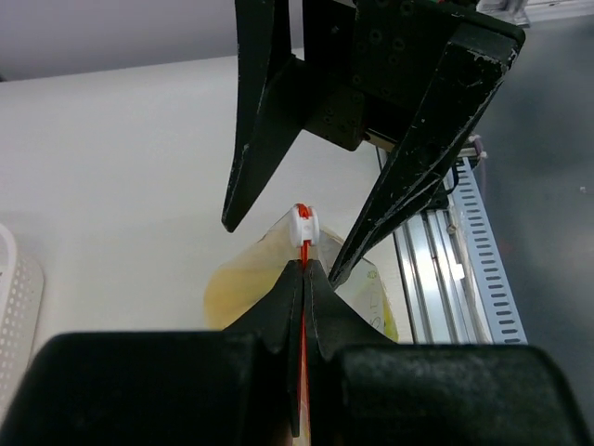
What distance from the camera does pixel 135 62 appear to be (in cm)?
70.9

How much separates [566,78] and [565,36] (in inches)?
4.02

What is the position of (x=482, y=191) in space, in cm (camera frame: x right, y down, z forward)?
(26.0, -4.6, 52.0)

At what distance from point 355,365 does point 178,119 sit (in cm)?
64.9

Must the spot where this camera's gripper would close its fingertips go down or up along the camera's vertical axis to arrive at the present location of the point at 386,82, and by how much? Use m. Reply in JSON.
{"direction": "up", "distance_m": 0.082}

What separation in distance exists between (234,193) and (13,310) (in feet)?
1.331

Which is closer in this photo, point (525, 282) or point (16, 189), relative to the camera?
point (525, 282)

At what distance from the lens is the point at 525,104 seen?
579 millimetres

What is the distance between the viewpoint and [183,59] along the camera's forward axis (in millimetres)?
708

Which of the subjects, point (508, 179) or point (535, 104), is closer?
point (508, 179)

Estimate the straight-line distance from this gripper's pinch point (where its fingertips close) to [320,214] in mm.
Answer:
374

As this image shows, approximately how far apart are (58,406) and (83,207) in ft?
2.004

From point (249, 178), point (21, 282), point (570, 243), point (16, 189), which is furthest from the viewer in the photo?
point (16, 189)

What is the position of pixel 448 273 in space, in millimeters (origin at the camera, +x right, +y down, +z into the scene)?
(192, 65, 473)

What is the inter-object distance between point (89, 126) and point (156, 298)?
0.348 meters

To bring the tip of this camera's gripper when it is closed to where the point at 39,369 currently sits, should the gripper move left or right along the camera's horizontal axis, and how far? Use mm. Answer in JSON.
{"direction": "left", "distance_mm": 25}

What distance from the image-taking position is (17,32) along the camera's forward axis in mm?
641

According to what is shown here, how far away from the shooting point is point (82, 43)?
665 millimetres

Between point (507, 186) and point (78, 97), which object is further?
point (78, 97)

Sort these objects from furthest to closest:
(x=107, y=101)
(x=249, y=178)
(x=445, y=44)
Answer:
1. (x=107, y=101)
2. (x=249, y=178)
3. (x=445, y=44)

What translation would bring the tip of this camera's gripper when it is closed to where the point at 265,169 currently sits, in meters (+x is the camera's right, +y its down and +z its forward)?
(-0.021, -0.049, 0.053)

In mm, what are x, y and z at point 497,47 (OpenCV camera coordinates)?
(64, -57, 117)

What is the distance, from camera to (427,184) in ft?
0.593

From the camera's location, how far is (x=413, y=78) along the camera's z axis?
15.3 centimetres

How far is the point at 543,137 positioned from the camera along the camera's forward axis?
550 mm

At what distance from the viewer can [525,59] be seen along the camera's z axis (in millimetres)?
619

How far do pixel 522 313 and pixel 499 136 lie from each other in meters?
0.273
